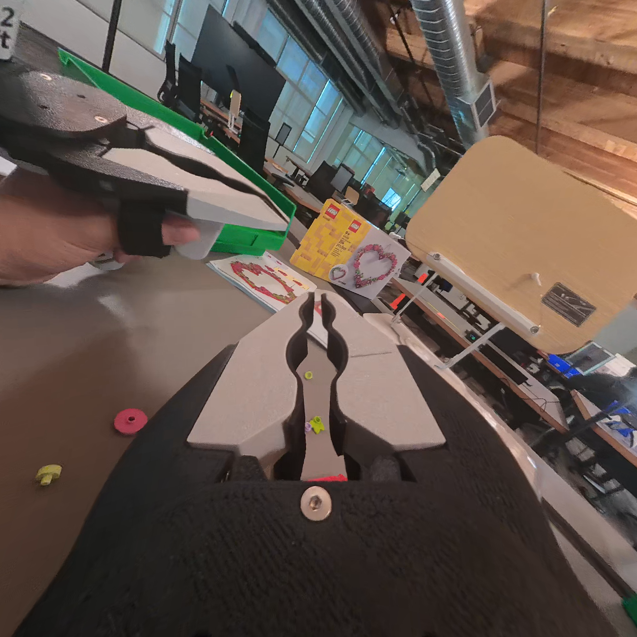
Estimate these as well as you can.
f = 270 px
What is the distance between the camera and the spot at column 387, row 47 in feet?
The camera is 16.1 feet from the spot at column 387, row 47.
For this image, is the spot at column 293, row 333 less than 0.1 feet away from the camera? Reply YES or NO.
NO
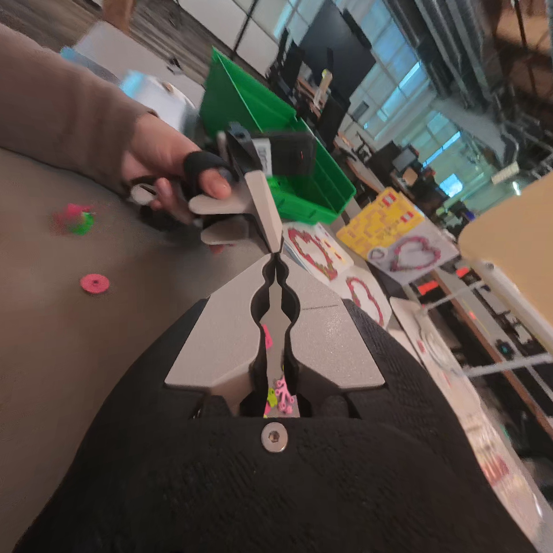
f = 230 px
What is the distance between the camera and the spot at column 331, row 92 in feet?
The camera is 7.2 feet from the spot at column 331, row 92.
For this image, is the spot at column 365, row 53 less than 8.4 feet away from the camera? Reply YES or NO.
NO
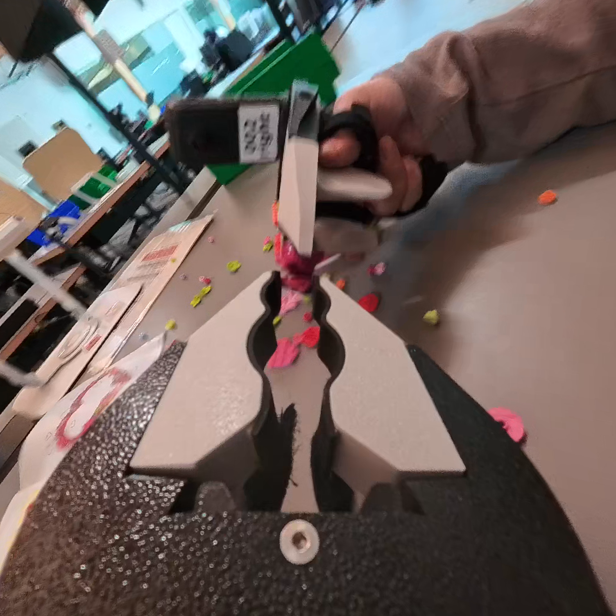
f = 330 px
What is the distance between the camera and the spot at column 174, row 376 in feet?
The camera is 0.3 feet from the spot at column 174, row 376.
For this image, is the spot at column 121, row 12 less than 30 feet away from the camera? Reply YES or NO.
YES
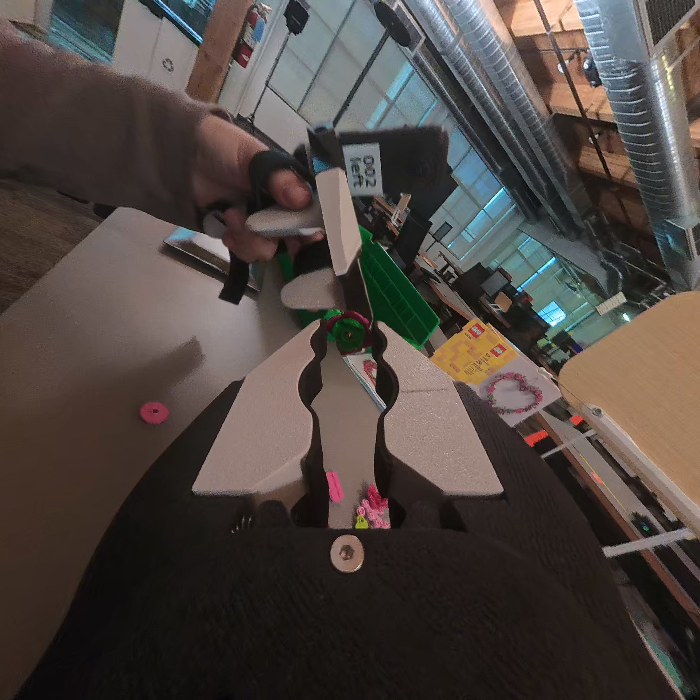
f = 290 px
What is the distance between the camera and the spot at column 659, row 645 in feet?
The camera is 5.4 feet from the spot at column 659, row 645.
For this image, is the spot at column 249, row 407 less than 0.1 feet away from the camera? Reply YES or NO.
NO
